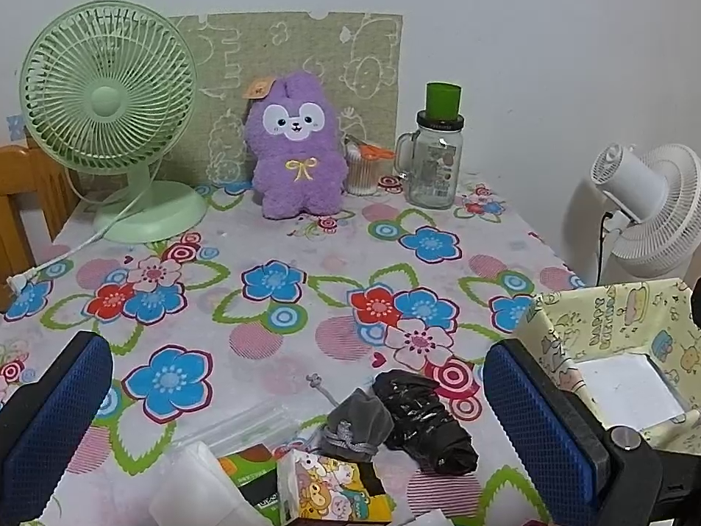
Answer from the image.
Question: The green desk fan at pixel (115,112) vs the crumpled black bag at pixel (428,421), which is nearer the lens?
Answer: the crumpled black bag

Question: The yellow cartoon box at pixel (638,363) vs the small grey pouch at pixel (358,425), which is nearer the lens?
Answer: the small grey pouch

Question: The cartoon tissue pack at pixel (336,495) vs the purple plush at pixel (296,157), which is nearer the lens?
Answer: the cartoon tissue pack

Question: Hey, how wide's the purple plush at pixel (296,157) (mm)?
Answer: 138 millimeters

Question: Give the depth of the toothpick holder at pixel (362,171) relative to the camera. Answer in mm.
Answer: 711 millimeters

